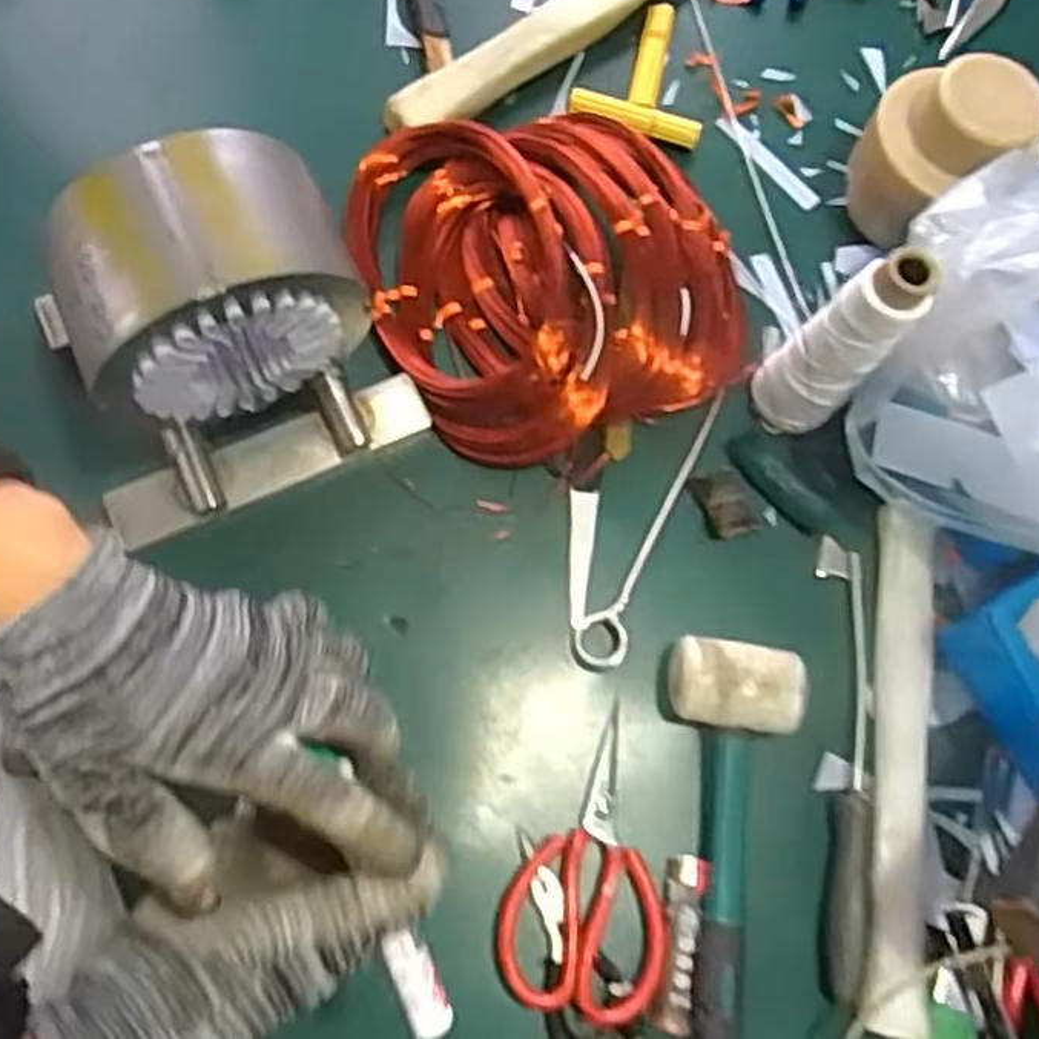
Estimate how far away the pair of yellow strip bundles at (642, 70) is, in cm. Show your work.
Edge pixels: (668, 2), (668, 145)
True size ≈ 11.0 cm
Size in pixels = 145 − 2 = 143 px
Focal length ≈ 970 px
Depth = focal length × true size ÷ size in pixels = 970 × 11.0 ÷ 143 = 74.6 cm
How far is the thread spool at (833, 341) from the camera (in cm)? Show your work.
Edge pixels: (761, 422), (932, 259)
True size ≈ 14.5 cm
Size in pixels = √((932 − 761)² + (422 − 259)²) = 236 px
Depth = focal length × true size ÷ size in pixels = 970 × 14.5 ÷ 236 = 59.6 cm
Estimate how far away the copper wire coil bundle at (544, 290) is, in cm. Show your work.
Edge pixels: (360, 280), (736, 280)
True size ≈ 25.6 cm
Size in pixels = 736 − 360 = 376 px
Depth = focal length × true size ÷ size in pixels = 970 × 25.6 ÷ 376 = 66.0 cm
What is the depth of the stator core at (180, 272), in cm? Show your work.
Edge pixels: (49, 278), (359, 278)
True size ≈ 16.6 cm
Size in pixels = 359 − 49 = 310 px
Depth = focal length × true size ÷ size in pixels = 970 × 16.6 ÷ 310 = 51.9 cm
